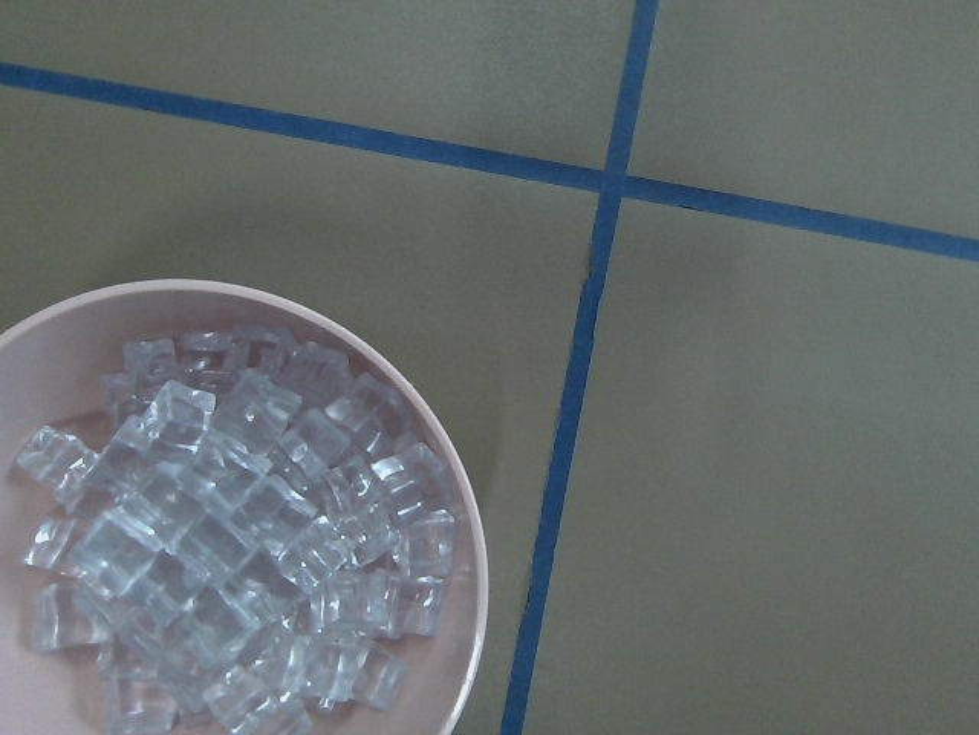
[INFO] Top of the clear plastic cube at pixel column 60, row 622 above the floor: 5.2 centimetres.
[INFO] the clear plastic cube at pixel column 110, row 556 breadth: 2.4 centimetres.
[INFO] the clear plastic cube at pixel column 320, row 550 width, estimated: 2.6 centimetres.
